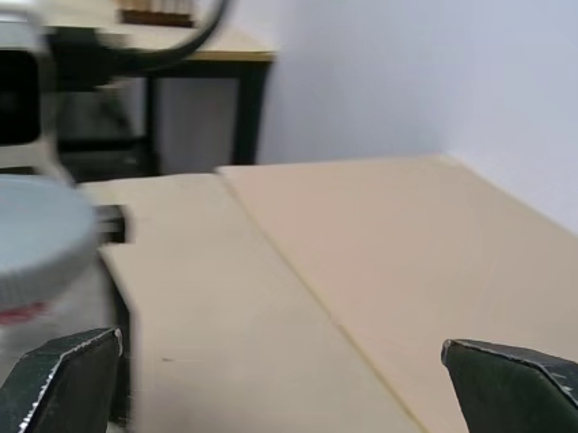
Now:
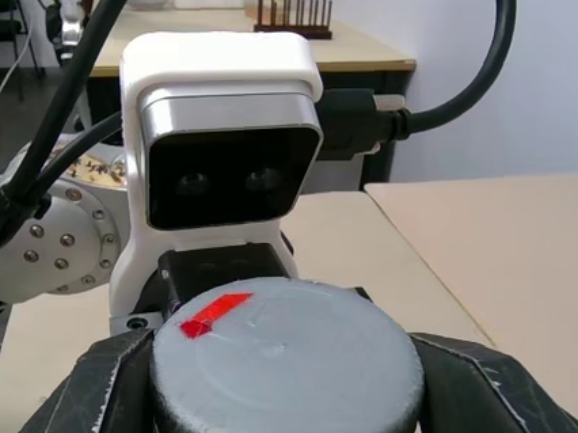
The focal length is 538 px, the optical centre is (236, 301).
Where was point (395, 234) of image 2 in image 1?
[241, 211]
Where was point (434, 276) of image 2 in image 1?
[274, 247]
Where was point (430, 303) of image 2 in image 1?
[268, 271]
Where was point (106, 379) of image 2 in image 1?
on the gripper
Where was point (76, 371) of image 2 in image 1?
on the gripper
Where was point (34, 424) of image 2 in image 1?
on the gripper
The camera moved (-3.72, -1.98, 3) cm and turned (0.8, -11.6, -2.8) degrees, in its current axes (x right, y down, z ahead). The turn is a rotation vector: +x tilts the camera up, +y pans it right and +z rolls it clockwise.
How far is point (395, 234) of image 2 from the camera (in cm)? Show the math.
Match in image 1: (241, 211)
Lens distortion: small
Corrected for the turn = (241, 211) rotated by (-0.8, 11.6, 2.8) degrees = (356, 220)
Disparity in x = 356 - 395 = -39 px
Pixels from centre = 356 - 236 = 120 px
Depth = (focal length * move right - pixels from centre * move ahead) / disparity = (538 * (-3.72) - 120 * 3) / (-39) = (-2001.36 - 360) / (-39) = -2361.36 / (-39) = 60.5 cm
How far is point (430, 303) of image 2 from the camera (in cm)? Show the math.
Match in image 1: (268, 271)
Lens distortion: small
Corrected for the turn = (268, 271) rotated by (-0.8, 11.6, 2.8) degrees = (381, 282)
Disparity in x = 381 - 430 = -49 px
Pixels from centre = 381 - 236 = 145 px
Depth = (focal length * move right - pixels from centre * move ahead) / disparity = (538 * (-3.72) - 145 * 3) / (-49) = (-2001.36 - 435) / (-49) = -2436.36 / (-49) = 49.7 cm
